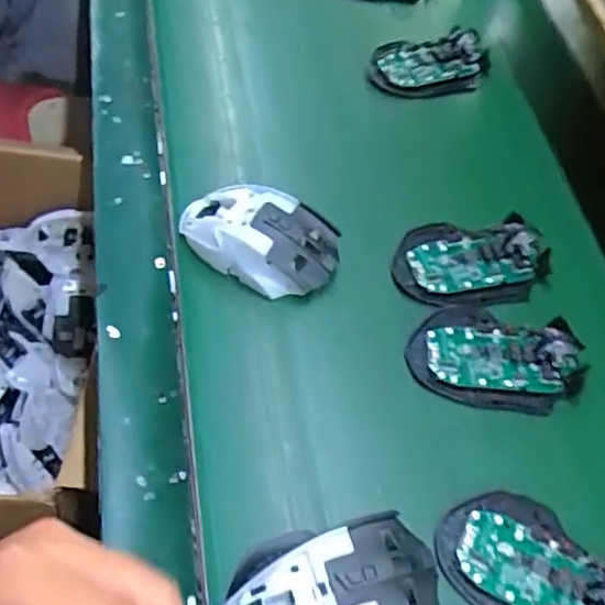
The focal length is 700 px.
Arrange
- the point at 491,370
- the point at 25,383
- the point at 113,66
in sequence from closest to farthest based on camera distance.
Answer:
the point at 491,370, the point at 113,66, the point at 25,383

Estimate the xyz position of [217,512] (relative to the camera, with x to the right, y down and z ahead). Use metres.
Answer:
(-0.050, 0.123, 0.407)

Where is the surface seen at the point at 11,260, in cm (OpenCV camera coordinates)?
(-31.1, -4.5, 75.0)

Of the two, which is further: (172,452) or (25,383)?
(25,383)

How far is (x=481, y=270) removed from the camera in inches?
19.65

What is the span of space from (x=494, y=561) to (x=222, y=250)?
255 millimetres

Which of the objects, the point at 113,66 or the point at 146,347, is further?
the point at 113,66

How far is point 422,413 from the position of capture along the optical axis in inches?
17.43

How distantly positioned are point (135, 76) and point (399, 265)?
283 mm

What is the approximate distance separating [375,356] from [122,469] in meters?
0.17

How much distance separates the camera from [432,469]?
41.9 centimetres

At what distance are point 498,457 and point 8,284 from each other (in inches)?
21.66

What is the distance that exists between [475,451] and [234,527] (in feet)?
0.50

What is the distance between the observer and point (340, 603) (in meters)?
0.34

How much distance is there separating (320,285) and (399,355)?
72 mm

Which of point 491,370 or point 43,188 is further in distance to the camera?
point 43,188

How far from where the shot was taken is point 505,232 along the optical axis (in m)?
0.51

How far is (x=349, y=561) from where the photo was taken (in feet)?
1.16

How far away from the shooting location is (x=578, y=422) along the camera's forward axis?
17.72 inches

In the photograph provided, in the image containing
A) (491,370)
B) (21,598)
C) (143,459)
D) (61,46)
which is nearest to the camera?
(21,598)

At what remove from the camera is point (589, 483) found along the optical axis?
43.8 centimetres

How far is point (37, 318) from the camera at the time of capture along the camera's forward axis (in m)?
0.74

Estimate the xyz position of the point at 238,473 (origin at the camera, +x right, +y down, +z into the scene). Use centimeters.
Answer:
(-3.9, 10.3, 41.9)
